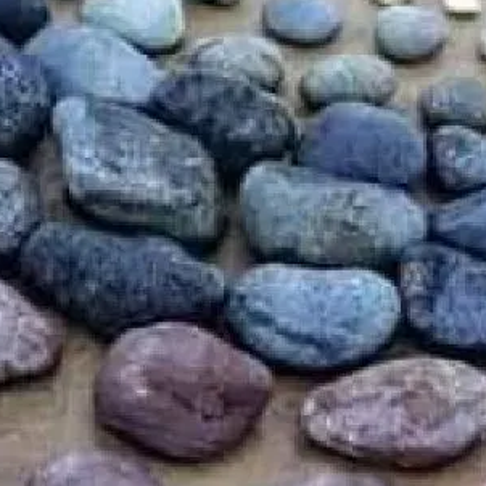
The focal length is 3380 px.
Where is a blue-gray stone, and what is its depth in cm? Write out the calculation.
Location: (118, 279)
Edges: (20, 259), (224, 298)
Size in the image = sqrt((224 - 20)^2 + (298 - 259)^2) = 208 px
Real size ≈ 12.2 cm
Depth = focal length * real size / size in the image = 3380 * 12.2 / 208 = 198.2 cm
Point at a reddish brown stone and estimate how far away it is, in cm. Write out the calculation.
Location: (181, 391)
Edges: (97, 380), (266, 401)
Size in the image = sqrt((266 - 97)^2 + (401 - 380)^2) = 170 px
Real size ≈ 9.6 cm
Depth = focal length * real size / size in the image = 3380 * 9.6 / 170 = 190.9 cm
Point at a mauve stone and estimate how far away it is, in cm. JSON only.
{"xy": [404, 412], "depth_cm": 189.2}
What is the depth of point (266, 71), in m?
2.168
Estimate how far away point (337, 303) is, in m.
1.958
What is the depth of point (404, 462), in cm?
188.8
